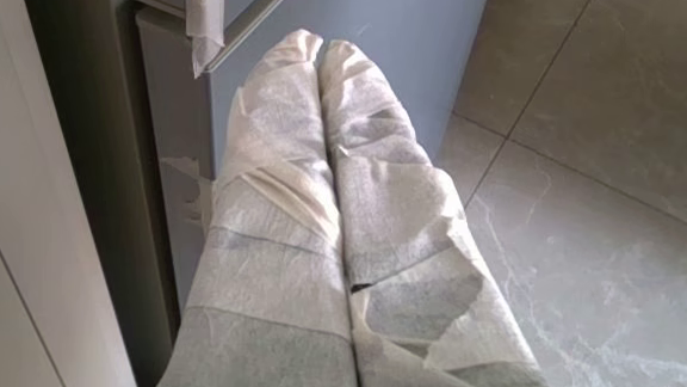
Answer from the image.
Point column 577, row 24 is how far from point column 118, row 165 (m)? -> 1.290 meters.
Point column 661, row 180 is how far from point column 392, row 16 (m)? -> 0.880 meters.
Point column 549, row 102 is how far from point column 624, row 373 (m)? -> 0.489 meters.
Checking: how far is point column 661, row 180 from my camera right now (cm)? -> 136.9 centimeters.
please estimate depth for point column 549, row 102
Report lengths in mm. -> 1439 millimeters.
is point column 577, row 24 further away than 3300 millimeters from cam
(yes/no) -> No.
